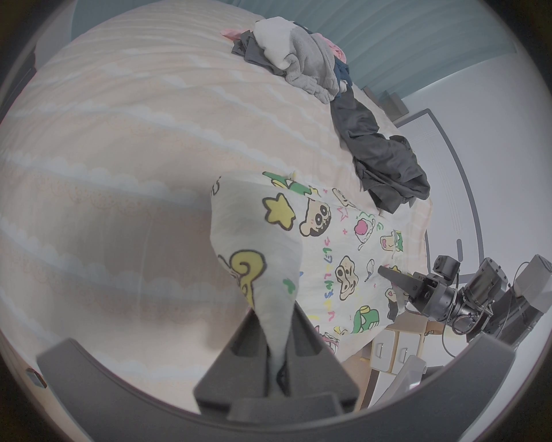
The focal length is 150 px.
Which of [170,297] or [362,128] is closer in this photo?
[170,297]

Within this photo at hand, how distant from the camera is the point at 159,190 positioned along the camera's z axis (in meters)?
0.11

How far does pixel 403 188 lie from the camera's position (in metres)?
0.25

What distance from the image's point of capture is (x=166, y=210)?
0.351ft

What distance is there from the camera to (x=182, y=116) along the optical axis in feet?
0.41

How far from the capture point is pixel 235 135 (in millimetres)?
156

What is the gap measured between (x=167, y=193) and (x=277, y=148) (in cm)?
14.3

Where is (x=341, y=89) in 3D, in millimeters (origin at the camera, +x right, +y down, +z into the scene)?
(205, -408, 346)

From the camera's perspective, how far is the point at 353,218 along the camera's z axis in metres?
0.17

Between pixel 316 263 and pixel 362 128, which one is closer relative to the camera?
pixel 316 263

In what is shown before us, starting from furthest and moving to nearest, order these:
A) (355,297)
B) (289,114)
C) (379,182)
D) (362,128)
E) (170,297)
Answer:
(362,128), (379,182), (289,114), (355,297), (170,297)

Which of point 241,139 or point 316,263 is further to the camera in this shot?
point 241,139

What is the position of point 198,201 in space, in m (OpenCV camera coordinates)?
(-0.068, -0.018, 0.123)

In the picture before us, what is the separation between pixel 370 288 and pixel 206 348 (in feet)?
0.66

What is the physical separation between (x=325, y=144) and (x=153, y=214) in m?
0.28

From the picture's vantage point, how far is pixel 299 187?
0.446 feet

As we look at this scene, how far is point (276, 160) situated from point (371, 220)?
153mm

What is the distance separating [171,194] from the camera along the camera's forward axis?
111 millimetres

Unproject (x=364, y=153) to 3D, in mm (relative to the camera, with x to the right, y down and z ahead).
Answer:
(188, -143, 270)

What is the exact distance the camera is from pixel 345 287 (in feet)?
0.46

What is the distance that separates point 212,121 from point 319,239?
0.564ft

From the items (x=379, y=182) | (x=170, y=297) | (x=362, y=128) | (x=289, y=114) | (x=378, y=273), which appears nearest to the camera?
(x=170, y=297)

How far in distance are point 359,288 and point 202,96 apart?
310 millimetres
